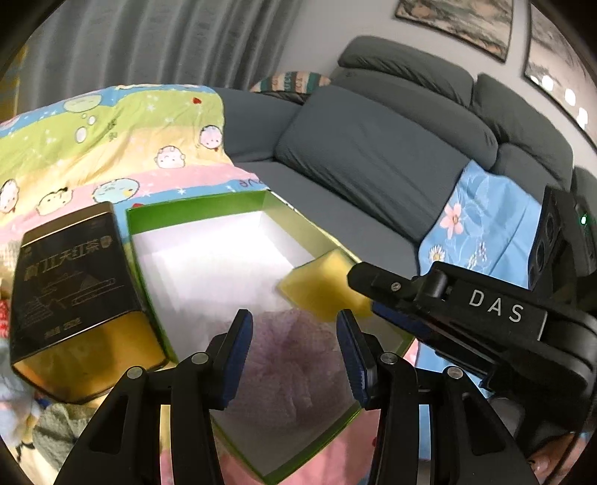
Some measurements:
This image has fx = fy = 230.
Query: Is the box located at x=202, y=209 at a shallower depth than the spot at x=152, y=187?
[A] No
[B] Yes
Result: B
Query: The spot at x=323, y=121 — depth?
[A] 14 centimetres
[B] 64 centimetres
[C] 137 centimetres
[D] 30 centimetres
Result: B
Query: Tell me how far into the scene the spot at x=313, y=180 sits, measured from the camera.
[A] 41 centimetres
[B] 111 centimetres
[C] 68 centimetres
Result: C
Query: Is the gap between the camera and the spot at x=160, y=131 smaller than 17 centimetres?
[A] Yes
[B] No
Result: B
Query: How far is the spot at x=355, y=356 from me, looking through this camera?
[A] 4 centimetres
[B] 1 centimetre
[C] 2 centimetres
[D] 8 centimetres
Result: D
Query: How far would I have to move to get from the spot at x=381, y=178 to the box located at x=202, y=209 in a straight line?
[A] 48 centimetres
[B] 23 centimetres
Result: A
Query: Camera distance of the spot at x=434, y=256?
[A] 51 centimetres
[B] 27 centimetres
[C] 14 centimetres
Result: A
